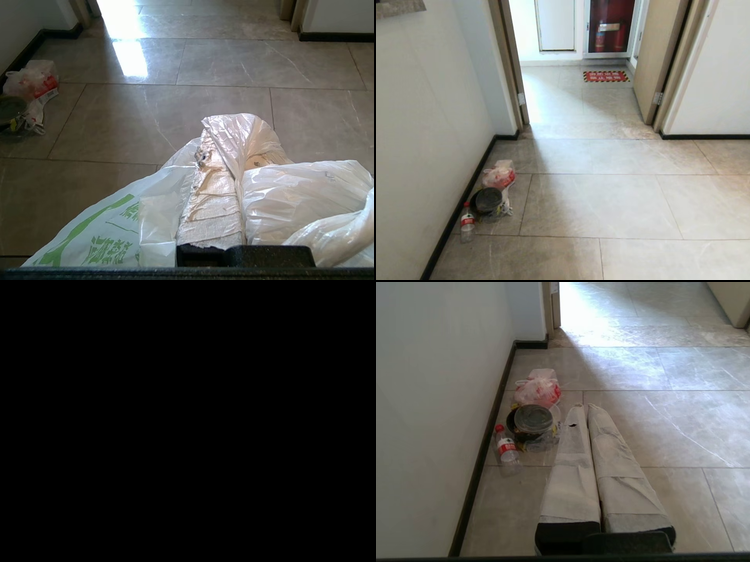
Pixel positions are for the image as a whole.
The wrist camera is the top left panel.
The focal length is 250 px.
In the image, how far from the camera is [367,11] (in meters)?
1.079

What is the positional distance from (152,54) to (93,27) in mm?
472

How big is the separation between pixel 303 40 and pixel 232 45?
14.47 inches

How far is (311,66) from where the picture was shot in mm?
1109

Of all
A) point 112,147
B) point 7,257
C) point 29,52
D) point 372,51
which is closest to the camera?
point 7,257

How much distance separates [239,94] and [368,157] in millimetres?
531

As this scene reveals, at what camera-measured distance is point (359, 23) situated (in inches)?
44.30

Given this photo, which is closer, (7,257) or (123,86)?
(7,257)

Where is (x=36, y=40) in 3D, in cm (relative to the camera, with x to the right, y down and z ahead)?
(-78.1, -52.2, 137.2)

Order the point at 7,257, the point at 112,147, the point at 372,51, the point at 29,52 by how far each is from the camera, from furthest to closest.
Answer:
the point at 29,52, the point at 372,51, the point at 112,147, the point at 7,257

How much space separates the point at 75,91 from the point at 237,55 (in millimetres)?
762

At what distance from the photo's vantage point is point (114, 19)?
1519mm

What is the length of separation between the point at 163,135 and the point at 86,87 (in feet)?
1.533

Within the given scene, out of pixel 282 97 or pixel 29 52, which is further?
pixel 29 52

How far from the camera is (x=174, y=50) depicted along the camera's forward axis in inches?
50.08

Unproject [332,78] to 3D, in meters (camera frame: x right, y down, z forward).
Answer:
(0.641, -0.273, 1.049)

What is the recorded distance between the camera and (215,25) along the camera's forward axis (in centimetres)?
138.8

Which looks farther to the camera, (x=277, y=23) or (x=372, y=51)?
(x=277, y=23)

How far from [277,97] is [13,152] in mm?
1030

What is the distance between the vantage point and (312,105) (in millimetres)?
964

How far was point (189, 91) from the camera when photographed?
3.542 ft

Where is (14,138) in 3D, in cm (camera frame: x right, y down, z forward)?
(-65.1, -0.6, 101.0)

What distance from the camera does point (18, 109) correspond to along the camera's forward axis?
0.991m
